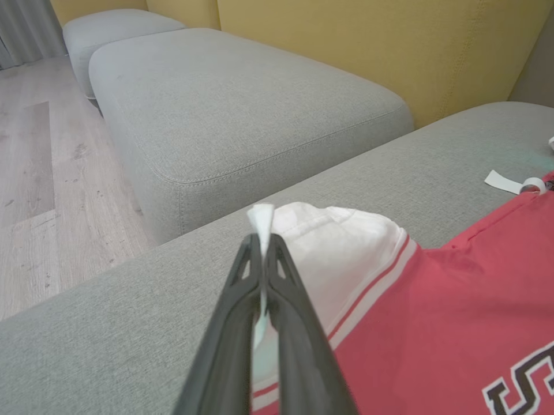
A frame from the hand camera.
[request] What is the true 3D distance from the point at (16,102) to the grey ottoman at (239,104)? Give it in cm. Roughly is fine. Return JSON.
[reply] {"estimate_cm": 197}
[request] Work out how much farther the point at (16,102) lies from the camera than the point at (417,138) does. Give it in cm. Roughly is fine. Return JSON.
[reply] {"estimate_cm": 121}
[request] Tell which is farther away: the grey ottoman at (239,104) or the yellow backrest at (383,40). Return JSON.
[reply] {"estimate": "yellow backrest"}
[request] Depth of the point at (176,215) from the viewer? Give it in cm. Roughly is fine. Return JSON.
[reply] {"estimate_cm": 42}
